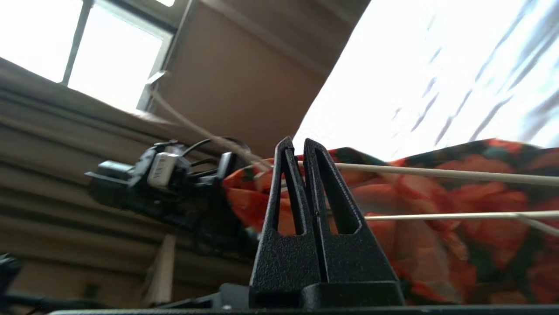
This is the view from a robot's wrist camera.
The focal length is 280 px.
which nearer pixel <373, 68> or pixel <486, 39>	Pixel <486, 39>.
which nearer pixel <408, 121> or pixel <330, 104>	Pixel <408, 121>.
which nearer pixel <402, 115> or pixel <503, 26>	Pixel <503, 26>.
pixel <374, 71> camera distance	753 mm.
